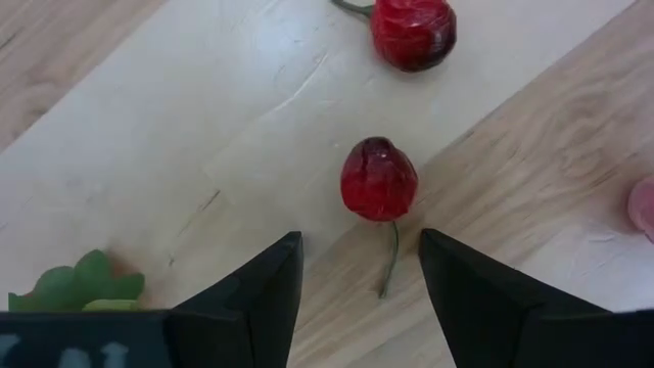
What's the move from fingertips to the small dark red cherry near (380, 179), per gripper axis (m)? right by 0.004, up by 0.027, back by 0.011
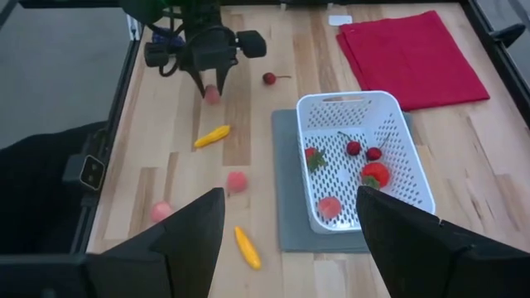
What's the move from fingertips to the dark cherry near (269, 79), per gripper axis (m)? left by 0.005, up by 0.004, forward by 0.420
